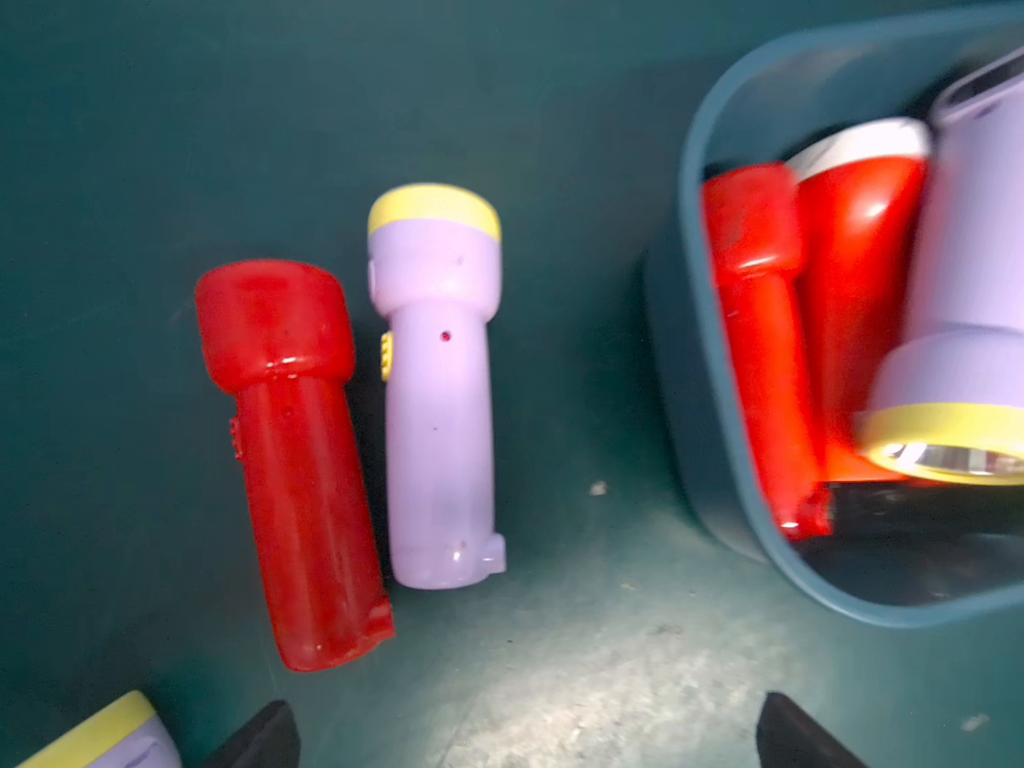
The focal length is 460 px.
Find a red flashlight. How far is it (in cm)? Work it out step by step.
Location: (294, 461)
Edge pixels: (261, 261), (341, 664)
Span in pixels = sqrt((341 - 261)**2 + (664 - 261)**2) = 411 px
Real span ~ 12.1 cm
Depth = focal length * real span / span in pixels = 460 * 12.1 / 411 = 13.5 cm
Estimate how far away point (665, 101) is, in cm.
20.0
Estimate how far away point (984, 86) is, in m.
0.15
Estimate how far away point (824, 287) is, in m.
0.17
